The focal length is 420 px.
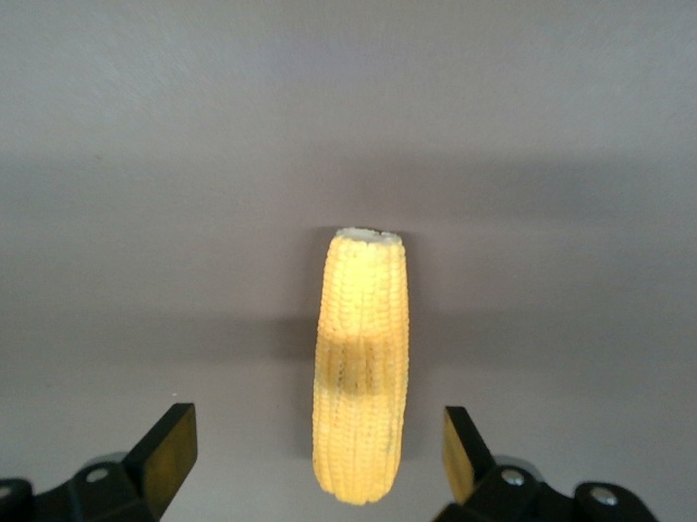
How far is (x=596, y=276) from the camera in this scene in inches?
8.98

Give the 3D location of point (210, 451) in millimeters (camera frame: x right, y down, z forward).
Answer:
(-91, 122, 270)

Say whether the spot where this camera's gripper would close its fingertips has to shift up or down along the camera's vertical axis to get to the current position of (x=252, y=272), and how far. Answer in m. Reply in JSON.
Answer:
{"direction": "up", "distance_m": 0.054}

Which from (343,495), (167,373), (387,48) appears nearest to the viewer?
(387,48)

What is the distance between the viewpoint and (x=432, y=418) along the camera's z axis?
0.847ft

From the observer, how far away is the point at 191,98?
0.20 metres

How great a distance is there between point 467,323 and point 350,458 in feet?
0.32

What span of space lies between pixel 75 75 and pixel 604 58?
25.1 centimetres

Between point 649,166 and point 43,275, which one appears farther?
point 43,275

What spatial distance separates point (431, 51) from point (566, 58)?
6.3 centimetres

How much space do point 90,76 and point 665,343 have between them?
13.29 inches

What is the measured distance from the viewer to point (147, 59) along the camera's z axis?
0.20 metres

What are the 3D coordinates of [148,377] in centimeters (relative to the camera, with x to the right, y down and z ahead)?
(-12.3, 7.0, 25.4)

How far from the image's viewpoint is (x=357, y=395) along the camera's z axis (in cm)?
20.4

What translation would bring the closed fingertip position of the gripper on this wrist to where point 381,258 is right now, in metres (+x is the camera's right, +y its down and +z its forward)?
(0.025, -0.062, 0.029)

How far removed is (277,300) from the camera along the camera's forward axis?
0.24 m

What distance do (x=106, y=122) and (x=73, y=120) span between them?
16 mm

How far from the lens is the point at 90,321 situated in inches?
9.55

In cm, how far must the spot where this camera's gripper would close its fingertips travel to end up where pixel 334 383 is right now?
4.1

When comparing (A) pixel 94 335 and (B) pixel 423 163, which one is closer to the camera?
(B) pixel 423 163

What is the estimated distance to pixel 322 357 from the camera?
207mm

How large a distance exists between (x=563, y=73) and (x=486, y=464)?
7.02 inches

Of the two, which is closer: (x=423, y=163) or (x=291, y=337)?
(x=423, y=163)

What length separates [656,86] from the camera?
0.649ft

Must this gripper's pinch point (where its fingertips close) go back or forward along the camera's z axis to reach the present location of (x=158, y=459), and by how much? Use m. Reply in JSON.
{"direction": "back", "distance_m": 0.043}

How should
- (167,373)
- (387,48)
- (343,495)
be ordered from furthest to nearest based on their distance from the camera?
(167,373)
(343,495)
(387,48)

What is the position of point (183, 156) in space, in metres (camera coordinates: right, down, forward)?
(-0.085, -0.054, 0.212)
